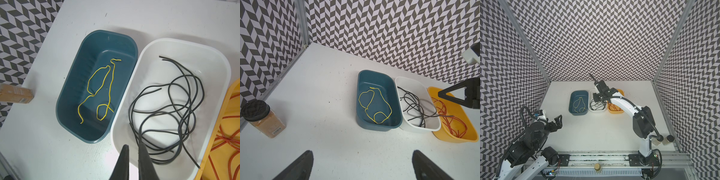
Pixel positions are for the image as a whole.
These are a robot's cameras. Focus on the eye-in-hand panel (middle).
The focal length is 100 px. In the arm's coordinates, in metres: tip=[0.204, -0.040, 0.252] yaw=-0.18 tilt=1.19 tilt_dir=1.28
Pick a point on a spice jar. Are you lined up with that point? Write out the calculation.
Spice jar: at (262, 119)
Where the gripper would land if lowered straight down: (334, 178)
Gap right in the image ~ -0.179 m
Gap up in the image ~ 0.091 m
Image right, in the arm's axes = (cos(yaw), sin(yaw)) = (cos(-0.18), sin(-0.18)) = (0.984, -0.179)
Image up, in the arm's axes = (-sin(yaw), cos(yaw)) = (0.179, 0.984)
Move = gap right * image right + gap up * image up = -0.179 * (0.984, -0.179) + 0.091 * (0.179, 0.984) = (-0.160, 0.122) m
Goal = tip + move = (0.204, -0.040) + (-0.160, 0.122) = (0.044, 0.082) m
Distance to move = sqrt((-0.160)**2 + 0.122**2) = 0.201 m
Lined up (within 0.02 m)? 0.201 >= 0.02, so no
